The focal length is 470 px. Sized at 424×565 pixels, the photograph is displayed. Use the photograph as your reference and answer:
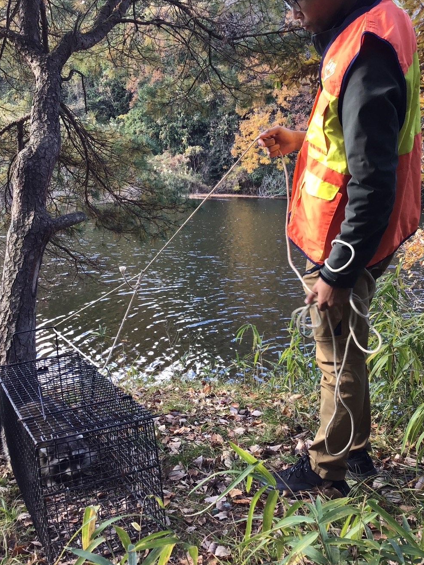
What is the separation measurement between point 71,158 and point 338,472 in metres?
3.61

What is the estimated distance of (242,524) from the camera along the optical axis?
186cm

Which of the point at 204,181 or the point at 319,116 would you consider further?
the point at 204,181

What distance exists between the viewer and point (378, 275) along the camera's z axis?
5.80 feet

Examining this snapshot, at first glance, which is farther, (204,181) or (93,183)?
(204,181)

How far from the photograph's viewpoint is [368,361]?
8.95ft

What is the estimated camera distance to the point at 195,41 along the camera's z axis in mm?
4298

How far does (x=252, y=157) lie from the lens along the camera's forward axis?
19.7 meters

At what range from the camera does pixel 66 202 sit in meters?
4.75

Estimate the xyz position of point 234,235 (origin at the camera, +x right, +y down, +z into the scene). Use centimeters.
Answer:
(71, -148, 1492)

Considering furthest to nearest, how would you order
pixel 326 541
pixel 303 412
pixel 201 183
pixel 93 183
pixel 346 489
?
pixel 201 183 → pixel 93 183 → pixel 303 412 → pixel 346 489 → pixel 326 541

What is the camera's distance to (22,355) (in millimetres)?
3011

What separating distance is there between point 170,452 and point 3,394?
0.92 meters

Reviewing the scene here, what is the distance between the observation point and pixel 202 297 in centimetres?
936

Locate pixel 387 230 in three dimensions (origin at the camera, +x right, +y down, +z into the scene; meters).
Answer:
(0.61, -0.18, 1.63)

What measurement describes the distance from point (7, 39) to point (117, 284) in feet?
19.5

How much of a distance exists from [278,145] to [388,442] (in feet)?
5.23

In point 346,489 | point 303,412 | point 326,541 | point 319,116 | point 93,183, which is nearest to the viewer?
point 326,541

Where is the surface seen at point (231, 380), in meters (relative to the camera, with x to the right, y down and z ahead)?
(0.20, 1.04, 4.96)

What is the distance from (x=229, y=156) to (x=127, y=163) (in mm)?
21663

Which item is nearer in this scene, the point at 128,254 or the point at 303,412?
the point at 303,412

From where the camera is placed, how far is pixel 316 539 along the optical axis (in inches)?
60.3

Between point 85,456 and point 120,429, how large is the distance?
0.37m
